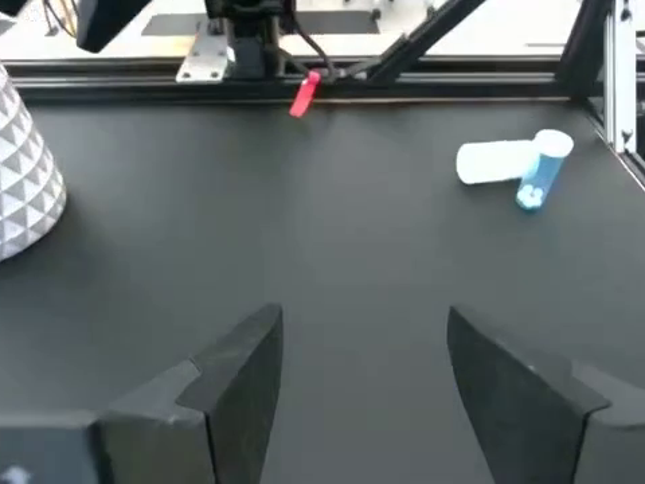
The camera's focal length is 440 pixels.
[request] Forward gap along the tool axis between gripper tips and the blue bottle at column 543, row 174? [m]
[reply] The approach depth from the fingertips to the blue bottle at column 543, row 174 is about 0.242 metres.
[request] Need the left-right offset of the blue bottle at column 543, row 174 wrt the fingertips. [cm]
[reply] Laterally, the blue bottle at column 543, row 174 lies away from the gripper tips by 15.8 centimetres right.
